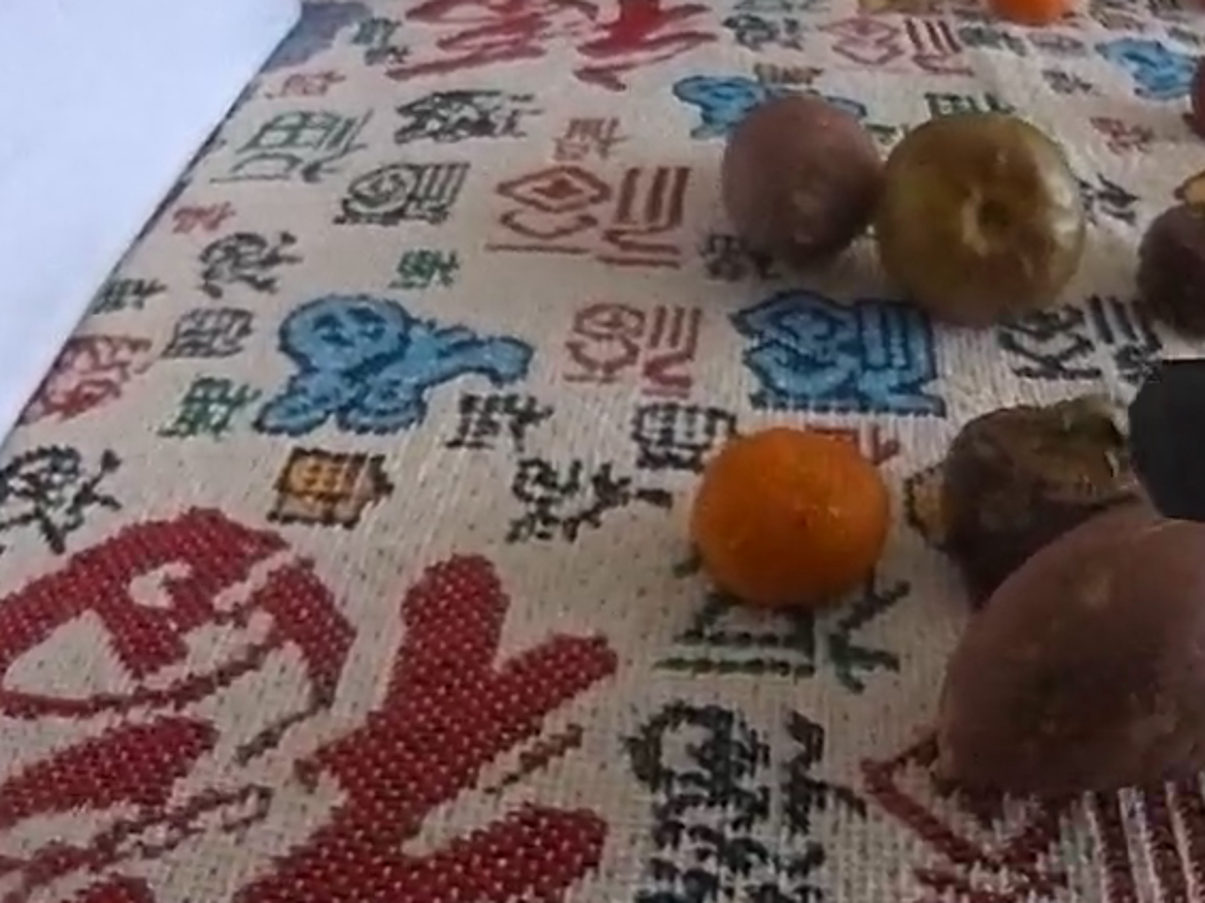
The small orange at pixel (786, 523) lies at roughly 0.210 m from the camera.
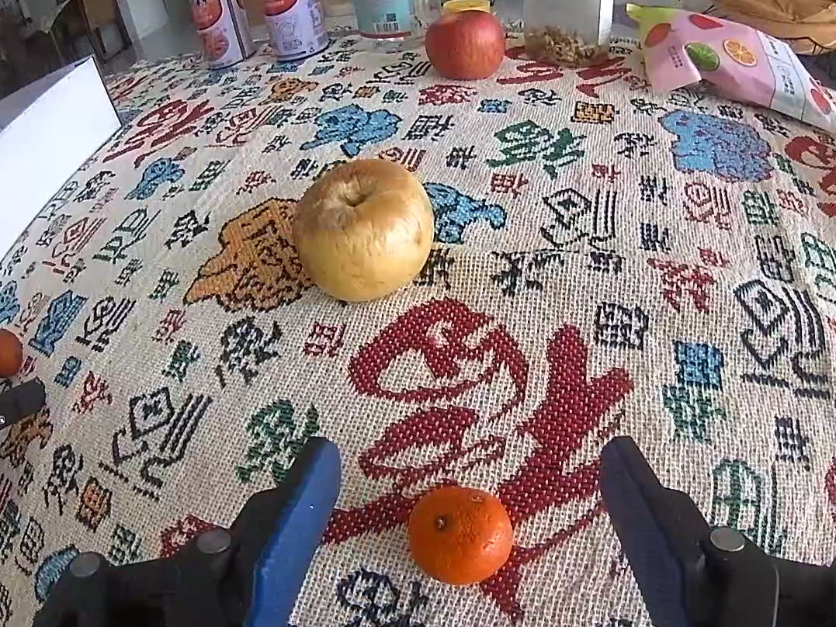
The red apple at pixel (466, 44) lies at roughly 0.336 m from the camera.
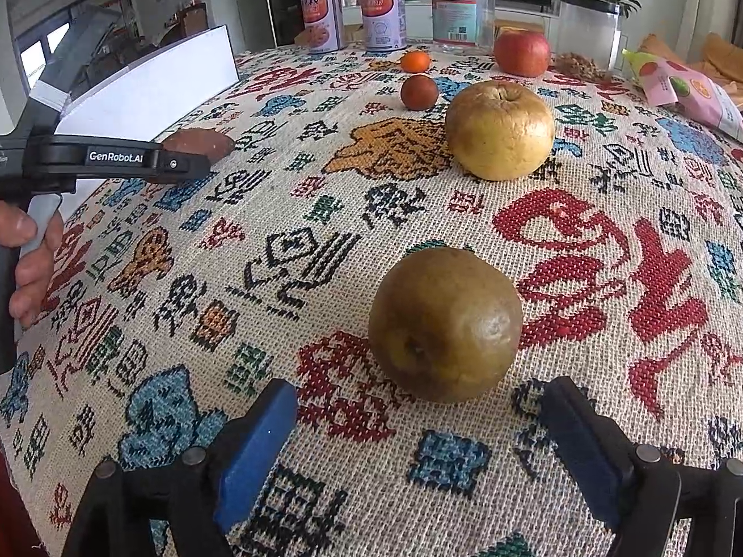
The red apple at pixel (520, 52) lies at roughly 0.315 m from the camera.
